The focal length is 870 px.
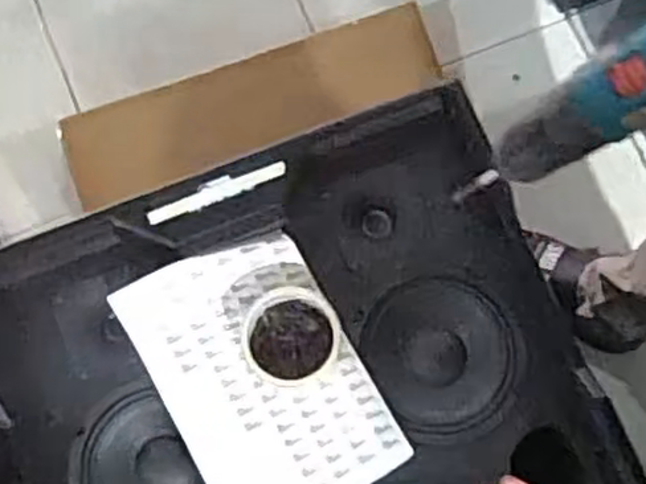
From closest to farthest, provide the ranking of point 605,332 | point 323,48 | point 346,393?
point 346,393, point 605,332, point 323,48

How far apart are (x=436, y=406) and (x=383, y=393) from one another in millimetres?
50

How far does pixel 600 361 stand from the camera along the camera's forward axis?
1323 millimetres

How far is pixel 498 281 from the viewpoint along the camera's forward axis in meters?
0.839

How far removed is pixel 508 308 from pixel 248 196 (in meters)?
0.270

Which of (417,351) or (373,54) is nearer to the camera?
(417,351)

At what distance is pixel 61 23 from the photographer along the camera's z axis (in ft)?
4.681

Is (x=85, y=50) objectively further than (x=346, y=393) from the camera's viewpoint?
Yes

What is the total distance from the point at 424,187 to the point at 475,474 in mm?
273

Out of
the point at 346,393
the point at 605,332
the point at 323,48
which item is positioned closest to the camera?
the point at 346,393

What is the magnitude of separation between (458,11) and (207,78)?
431 millimetres

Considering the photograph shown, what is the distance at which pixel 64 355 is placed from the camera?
2.692 ft

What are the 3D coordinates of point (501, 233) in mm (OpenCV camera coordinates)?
(176, -9, 863)

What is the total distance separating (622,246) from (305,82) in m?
0.564

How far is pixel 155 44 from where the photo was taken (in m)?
1.405

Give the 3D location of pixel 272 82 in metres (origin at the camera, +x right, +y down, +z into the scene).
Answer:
(-0.079, -0.248, 1.364)

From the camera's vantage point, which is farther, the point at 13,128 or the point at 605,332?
the point at 13,128

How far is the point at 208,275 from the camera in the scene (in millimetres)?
805

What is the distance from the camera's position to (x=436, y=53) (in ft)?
4.641

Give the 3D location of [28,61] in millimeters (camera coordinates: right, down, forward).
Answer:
(-471, -289, 1411)

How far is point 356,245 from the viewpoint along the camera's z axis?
2.744ft

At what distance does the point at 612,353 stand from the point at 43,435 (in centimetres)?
87.1

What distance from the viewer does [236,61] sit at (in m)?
1.382
